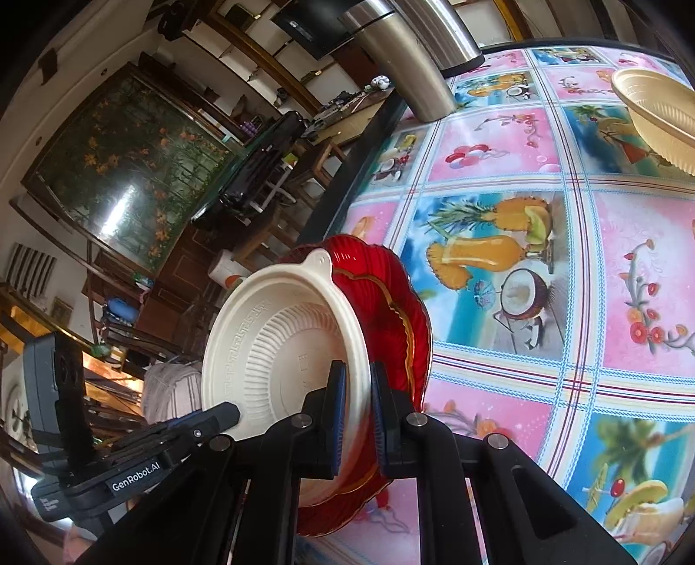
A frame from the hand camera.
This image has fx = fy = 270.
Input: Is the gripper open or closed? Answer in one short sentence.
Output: The gripper is mostly closed, with only a narrow gap between its fingers.
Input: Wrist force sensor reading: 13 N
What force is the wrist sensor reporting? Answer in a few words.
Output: 13 N
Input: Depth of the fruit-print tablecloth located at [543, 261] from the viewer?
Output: 12.8 cm.
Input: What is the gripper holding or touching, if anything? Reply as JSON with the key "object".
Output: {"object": "cream plastic bowl"}
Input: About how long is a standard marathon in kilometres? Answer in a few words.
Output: About 42 kilometres
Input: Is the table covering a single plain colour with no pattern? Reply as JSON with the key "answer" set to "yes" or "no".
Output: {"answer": "no"}
